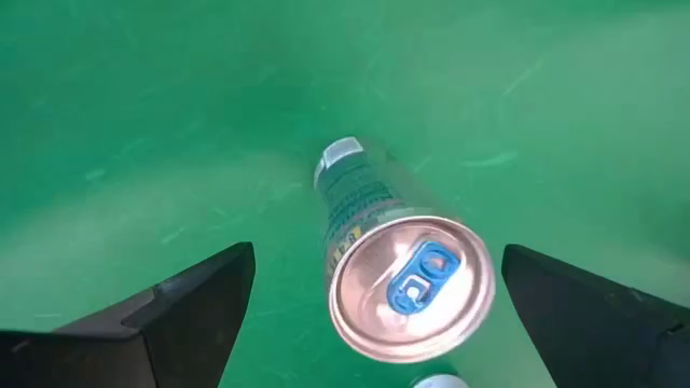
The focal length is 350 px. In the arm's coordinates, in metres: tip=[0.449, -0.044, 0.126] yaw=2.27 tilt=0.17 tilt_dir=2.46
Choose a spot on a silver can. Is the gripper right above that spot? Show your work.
Silver can: at (404, 282)
Where the gripper would land: (380, 258)
Error right in the picture ≈ 0.006 m
Error up in the picture ≈ -0.007 m
Picture right, in the arm's axes = (cos(yaw), sin(yaw)) = (cos(2.27), sin(2.27)) = (-0.644, 0.765)
Picture up, in the arm's axes = (-sin(yaw), cos(yaw)) = (-0.765, -0.644)
Move = error right × picture right + error up × picture up = 0.006 × (-0.644, 0.765) + (-0.007) × (-0.765, -0.644) = (0.001, 0.009) m
New position = tip + move = (0.449, -0.044) + (0.001, 0.009) = (0.450, -0.035) m
Length of the move = √(0.001² + 0.009²) = 0.009 m
Lined up (within 0.02 m)? 0.009 < 0.02, so yes
